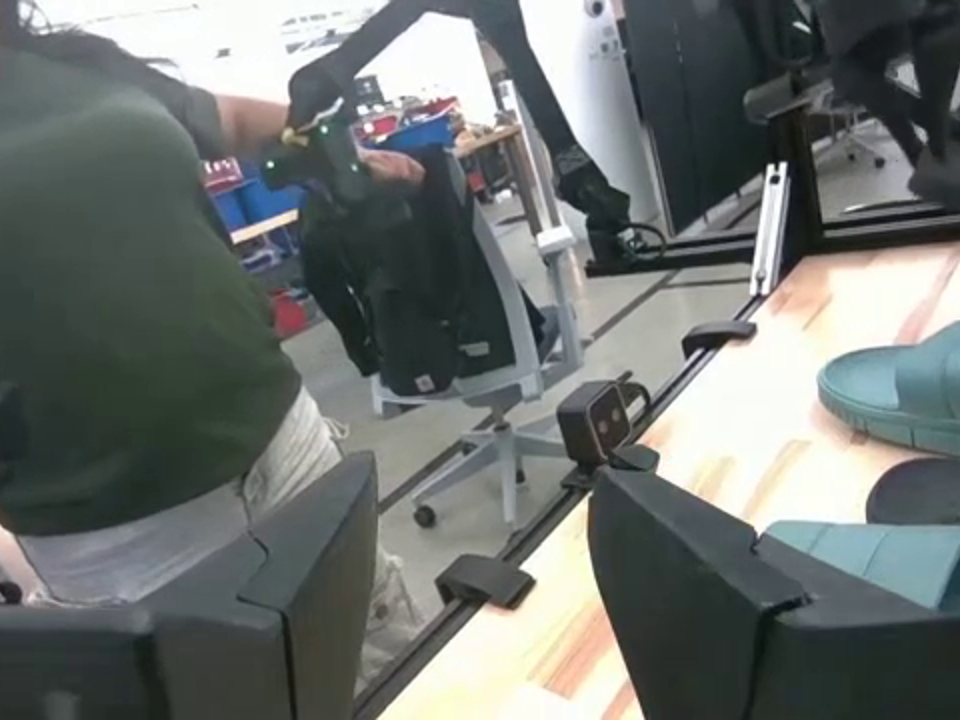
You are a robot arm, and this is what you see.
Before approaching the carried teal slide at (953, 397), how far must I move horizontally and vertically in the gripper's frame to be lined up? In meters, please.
Right: 0.277 m / down: 0.082 m.
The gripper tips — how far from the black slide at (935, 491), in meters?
0.351 m.
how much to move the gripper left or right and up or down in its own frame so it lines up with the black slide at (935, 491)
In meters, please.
Right: 0.262 m / down: 0.126 m.
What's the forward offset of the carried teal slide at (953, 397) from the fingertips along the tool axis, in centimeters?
22.1 cm.
